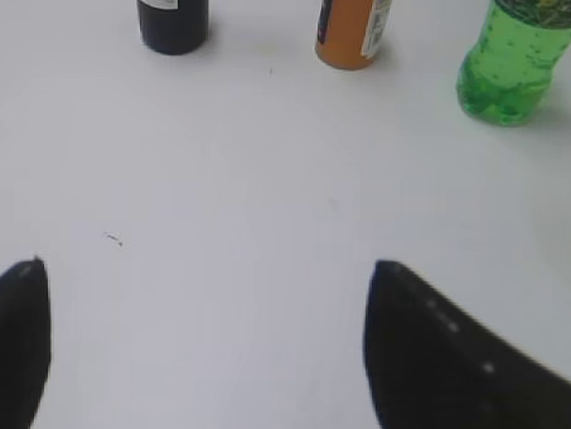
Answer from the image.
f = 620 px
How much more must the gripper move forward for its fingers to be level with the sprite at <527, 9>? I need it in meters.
0.274 m.
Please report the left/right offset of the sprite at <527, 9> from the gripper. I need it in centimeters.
Right 19.3 cm.
